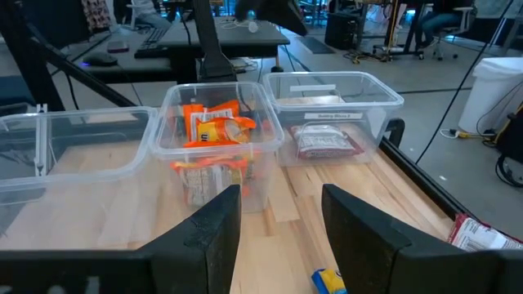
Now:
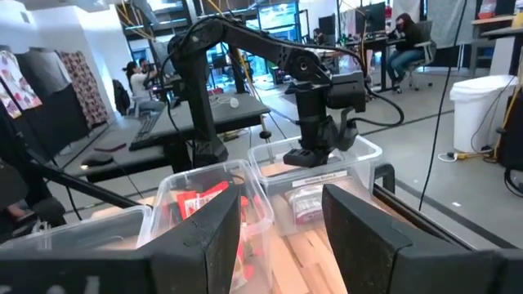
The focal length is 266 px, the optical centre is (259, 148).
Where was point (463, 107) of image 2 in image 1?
[483, 85]
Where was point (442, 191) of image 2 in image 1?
[434, 164]
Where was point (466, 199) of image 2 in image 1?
[453, 175]
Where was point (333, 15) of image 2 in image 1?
out of view
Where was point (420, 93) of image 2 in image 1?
[442, 64]
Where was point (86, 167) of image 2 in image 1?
[87, 65]
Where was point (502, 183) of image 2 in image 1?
[493, 167]
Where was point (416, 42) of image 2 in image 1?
[456, 5]
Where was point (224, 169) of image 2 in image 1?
[235, 89]
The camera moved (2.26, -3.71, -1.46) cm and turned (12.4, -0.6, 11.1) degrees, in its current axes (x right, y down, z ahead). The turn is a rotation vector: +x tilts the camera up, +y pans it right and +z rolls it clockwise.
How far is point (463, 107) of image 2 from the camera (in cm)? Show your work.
Match in image 1: (483, 85)
Lens distortion: small
With the camera's turn undone = (483, 85) rotated by (-12.4, 0.6, -11.1) degrees = (468, 103)
Shift in x = 468 − 463 = 5 px, too small to triangulate
Depth by eye ≈ 223.0 cm
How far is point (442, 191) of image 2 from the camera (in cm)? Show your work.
Match in image 1: (434, 164)
Lens distortion: small
With the camera's turn undone = (434, 164) rotated by (-12.4, 0.6, -11.1) degrees = (448, 187)
Shift in x = 448 − 442 = 6 px, too small to triangulate
Depth by eye ≈ 191.3 cm
